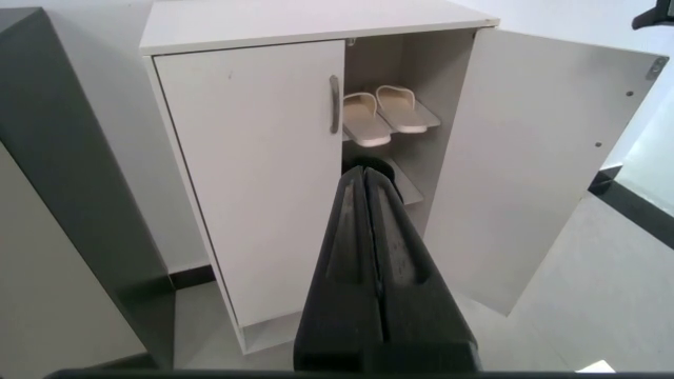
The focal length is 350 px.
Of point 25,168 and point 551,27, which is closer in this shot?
point 25,168

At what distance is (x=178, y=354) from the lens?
93.3 cm

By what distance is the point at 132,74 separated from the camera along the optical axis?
2.288 ft

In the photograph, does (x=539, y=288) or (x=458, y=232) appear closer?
(x=458, y=232)

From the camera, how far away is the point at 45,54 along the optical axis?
1.879 feet

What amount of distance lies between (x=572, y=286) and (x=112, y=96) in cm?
152.7

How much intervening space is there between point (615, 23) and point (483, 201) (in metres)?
0.883

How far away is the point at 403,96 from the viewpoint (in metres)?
0.790

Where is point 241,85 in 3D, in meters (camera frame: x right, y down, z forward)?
(-0.145, -0.168, 0.529)

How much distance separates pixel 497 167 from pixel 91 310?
0.864 meters

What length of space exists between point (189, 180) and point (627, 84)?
2.471ft

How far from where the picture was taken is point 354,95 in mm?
746

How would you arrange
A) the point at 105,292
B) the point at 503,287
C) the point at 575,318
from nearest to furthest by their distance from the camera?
the point at 105,292, the point at 503,287, the point at 575,318

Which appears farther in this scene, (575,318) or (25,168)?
(575,318)

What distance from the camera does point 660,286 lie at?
1.267 meters

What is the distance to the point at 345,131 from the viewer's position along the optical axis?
2.343ft

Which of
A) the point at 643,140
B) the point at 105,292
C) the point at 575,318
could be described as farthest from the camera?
the point at 643,140

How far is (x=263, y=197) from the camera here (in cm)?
69.7

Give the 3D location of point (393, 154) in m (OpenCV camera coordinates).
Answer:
(0.167, -0.114, 0.986)

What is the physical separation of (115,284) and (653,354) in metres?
1.548

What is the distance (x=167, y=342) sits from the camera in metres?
0.909

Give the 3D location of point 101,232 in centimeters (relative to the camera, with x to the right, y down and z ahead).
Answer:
(-45.6, 7.5, 66.1)

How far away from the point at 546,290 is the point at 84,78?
148.0 centimetres
